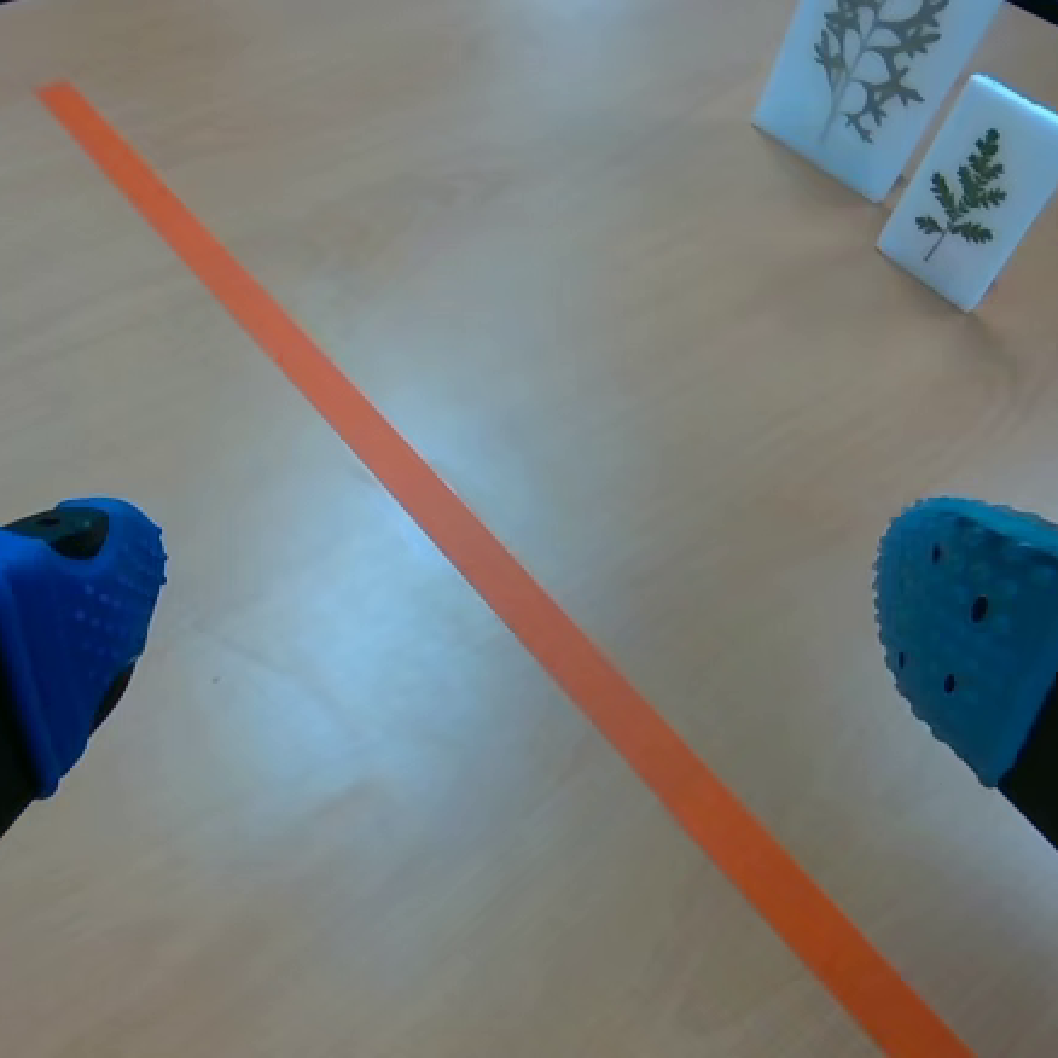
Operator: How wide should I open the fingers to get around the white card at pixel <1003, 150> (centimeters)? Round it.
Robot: 5cm
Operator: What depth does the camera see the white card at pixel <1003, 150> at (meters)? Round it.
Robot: 0.38m
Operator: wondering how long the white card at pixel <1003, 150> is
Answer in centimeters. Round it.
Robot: 9cm
